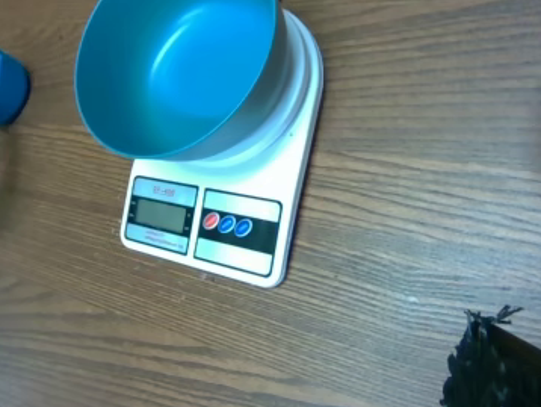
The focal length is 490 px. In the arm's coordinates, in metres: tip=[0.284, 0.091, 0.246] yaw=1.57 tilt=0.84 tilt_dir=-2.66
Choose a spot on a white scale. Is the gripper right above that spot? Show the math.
White scale: pixel (212, 206)
Where the gripper would land: (406, 324)
Gap right in the image ≈ -0.133 m
Gap up in the image ≈ 0.085 m
Image right, in the arm's axes = (cos(yaw), sin(yaw)) = (cos(1.57), sin(1.57)) = (0.001, 1.000)
Image up, in the arm's axes = (-sin(yaw), cos(yaw)) = (-1.000, 0.001)
Move = gap right × image right + gap up × image up = -0.133 × (0.001, 1.000) + 0.085 × (-1.000, 0.001) = (-0.085, -0.133) m
New position = tip + move = (0.284, 0.091) + (-0.085, -0.133) = (0.199, -0.042) m
Length of the move = √((-0.085)² + (-0.133)²) = 0.158 m
Lined up (within 0.02 m)? 0.158 ≥ 0.02, so no
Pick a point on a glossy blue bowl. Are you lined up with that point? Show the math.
Glossy blue bowl: pixel (185, 38)
Where the gripper would land: (406, 324)
Gap right in the image ≈ -0.147 m
Gap up in the image ≈ 0.223 m
Image right, in the arm's axes = (cos(yaw), sin(yaw)) = (cos(1.57), sin(1.57)) = (0.001, 1.000)
Image up, in the arm's axes = (-sin(yaw), cos(yaw)) = (-1.000, 0.001)
Move = gap right × image right + gap up × image up = -0.147 × (0.001, 1.000) + 0.223 × (-1.000, 0.001) = (-0.223, -0.147) m
New position = tip + move = (0.284, 0.091) + (-0.223, -0.147) = (0.061, -0.056) m
Length of the move = √((-0.223)² + (-0.147)²) = 0.267 m
Lined up (within 0.02 m)? 0.267 ≥ 0.02, so no
